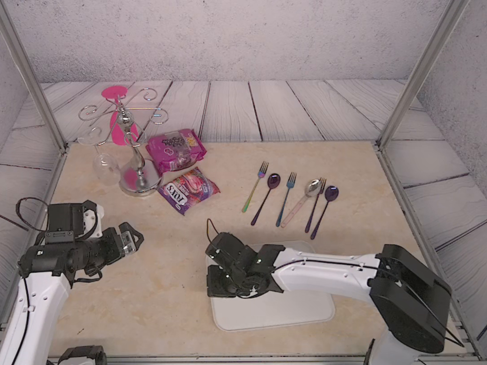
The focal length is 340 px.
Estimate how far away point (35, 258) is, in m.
0.536
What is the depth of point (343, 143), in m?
1.249
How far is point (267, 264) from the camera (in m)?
0.620
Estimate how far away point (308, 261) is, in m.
0.568
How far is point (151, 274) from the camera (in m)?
0.916
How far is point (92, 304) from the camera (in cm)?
86.8
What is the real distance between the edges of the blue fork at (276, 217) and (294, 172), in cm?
18.0
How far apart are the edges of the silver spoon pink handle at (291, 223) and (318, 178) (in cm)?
18.1
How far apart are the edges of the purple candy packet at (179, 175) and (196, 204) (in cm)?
11.3
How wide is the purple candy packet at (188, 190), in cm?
14.3
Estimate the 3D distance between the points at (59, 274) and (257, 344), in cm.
51.7
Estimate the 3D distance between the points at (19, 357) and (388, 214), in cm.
101.3
